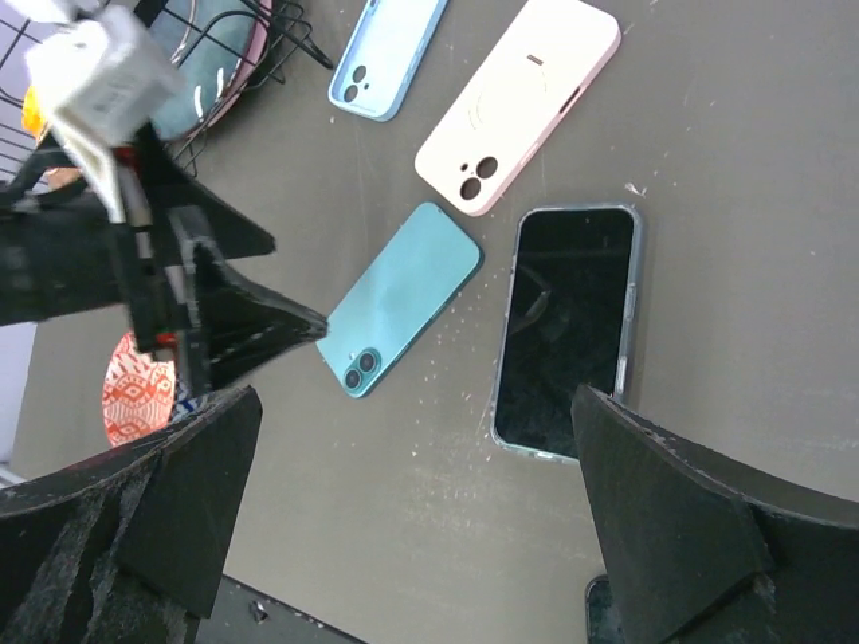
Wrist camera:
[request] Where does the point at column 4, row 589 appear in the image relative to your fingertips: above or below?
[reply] below
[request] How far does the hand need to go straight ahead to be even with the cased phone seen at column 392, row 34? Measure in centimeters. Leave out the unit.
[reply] 38.0
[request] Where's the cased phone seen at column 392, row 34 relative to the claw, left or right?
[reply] left
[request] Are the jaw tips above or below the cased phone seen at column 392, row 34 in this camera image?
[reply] below
